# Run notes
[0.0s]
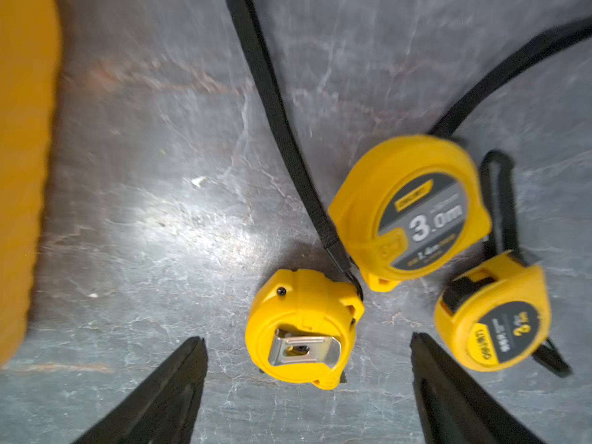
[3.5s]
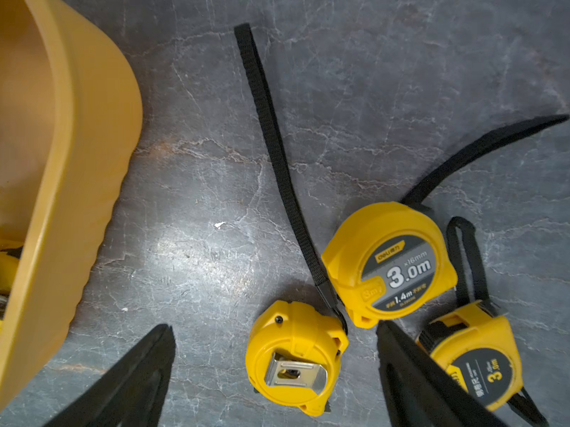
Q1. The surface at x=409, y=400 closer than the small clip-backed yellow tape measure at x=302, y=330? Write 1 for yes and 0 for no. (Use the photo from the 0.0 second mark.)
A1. 0

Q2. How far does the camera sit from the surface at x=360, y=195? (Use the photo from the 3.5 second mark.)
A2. 14.8 cm

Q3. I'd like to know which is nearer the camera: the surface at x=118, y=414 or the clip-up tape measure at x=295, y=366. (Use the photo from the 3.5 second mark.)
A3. the surface at x=118, y=414

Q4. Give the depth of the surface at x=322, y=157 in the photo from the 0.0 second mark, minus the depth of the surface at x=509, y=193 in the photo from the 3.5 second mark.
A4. -2.8 cm

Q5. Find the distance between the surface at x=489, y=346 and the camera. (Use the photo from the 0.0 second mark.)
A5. 13.2 cm

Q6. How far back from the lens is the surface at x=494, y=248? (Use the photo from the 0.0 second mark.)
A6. 13.9 cm

